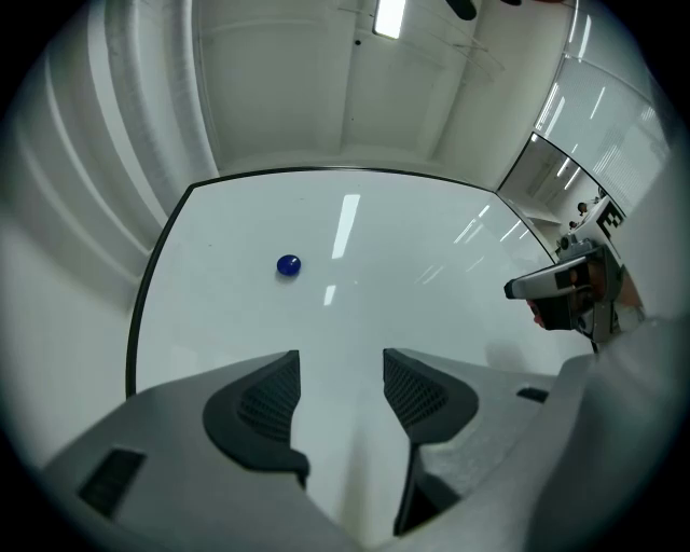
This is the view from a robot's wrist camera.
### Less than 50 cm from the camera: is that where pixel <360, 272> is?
yes

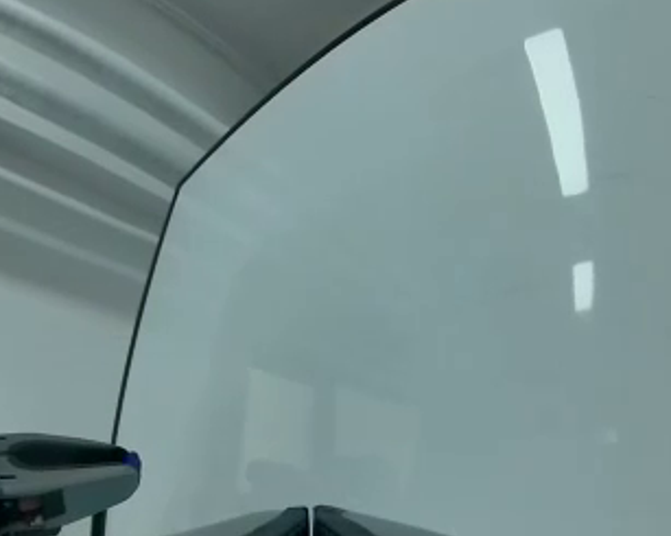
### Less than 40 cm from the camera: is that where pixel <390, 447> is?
yes

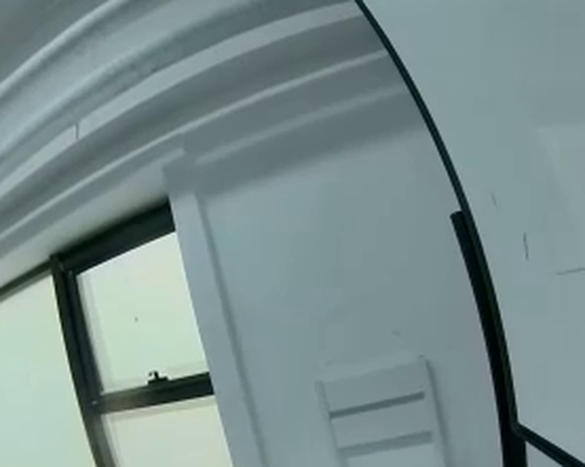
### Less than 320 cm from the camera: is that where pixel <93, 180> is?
yes

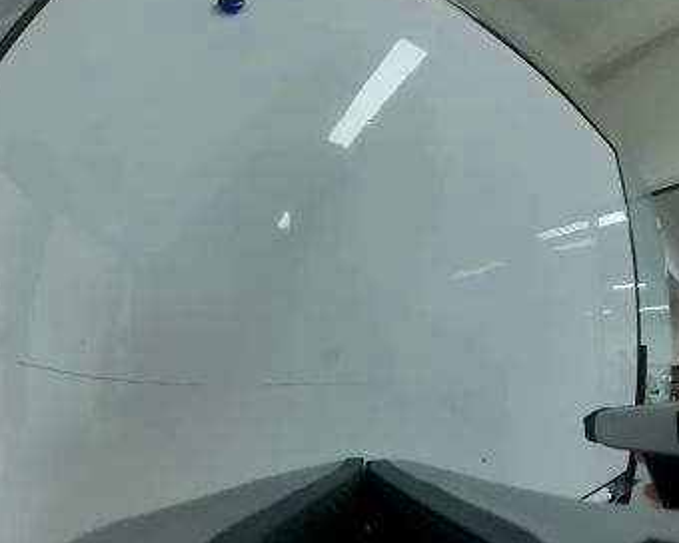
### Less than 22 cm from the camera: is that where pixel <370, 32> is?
no

